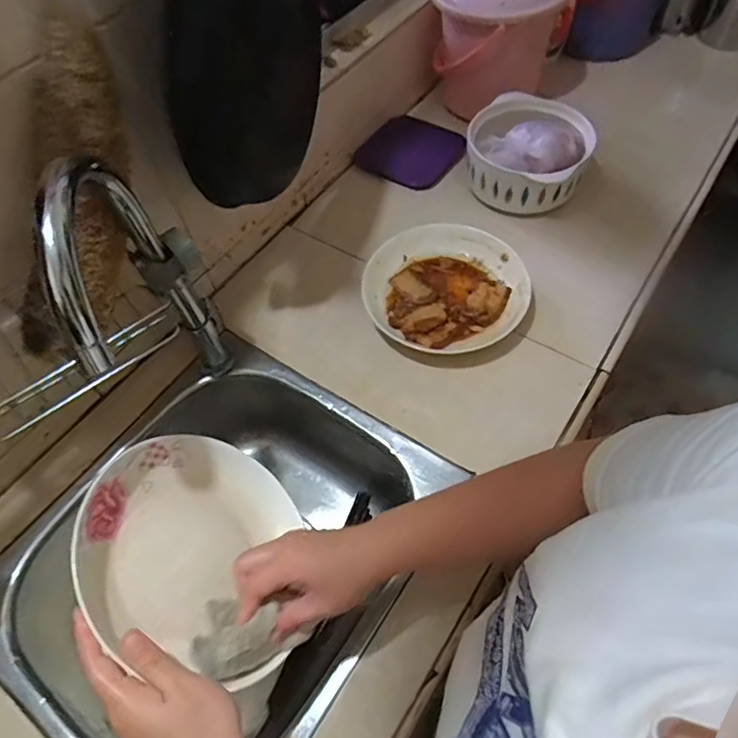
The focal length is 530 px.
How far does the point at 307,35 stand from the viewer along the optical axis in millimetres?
573

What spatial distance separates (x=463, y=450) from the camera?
0.589 metres

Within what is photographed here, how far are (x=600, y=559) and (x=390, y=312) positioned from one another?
44.1cm

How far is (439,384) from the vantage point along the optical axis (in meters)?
0.623

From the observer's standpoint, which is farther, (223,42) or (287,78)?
(287,78)

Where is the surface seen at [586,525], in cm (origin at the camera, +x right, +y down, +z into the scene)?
(13.5, 9.7, 33.0)

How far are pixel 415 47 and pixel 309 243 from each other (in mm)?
372

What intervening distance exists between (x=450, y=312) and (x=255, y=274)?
283 millimetres

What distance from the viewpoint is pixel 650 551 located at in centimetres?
26.9

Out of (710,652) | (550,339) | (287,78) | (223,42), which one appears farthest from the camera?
(550,339)

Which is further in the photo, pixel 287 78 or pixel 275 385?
pixel 275 385

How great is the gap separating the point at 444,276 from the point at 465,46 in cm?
40.8

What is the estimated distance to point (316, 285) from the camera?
2.411 feet

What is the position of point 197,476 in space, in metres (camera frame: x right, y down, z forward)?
(-0.157, 0.099, 0.488)

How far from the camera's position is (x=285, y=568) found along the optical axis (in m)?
0.406

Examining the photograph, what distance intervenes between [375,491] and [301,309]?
0.862 ft

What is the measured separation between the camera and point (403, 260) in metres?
0.736

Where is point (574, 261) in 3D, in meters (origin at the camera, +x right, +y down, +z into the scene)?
(0.293, -0.152, 0.757)

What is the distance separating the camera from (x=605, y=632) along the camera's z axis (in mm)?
261

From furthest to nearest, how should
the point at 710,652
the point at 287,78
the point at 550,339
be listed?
the point at 550,339 → the point at 287,78 → the point at 710,652

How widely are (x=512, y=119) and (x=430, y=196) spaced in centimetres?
17.1

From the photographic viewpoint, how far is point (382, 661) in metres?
0.481

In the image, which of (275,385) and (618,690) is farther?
(275,385)
